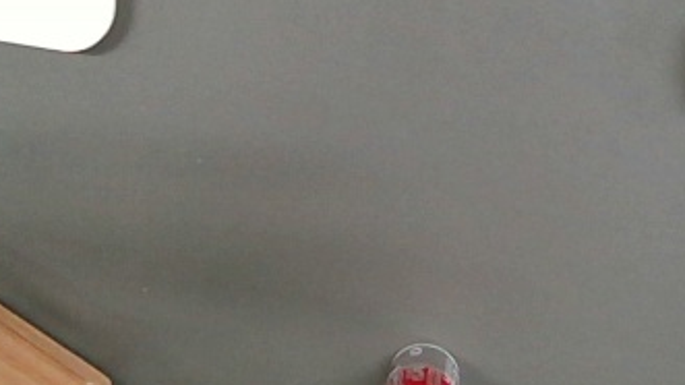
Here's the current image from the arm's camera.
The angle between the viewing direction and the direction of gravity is 19°.
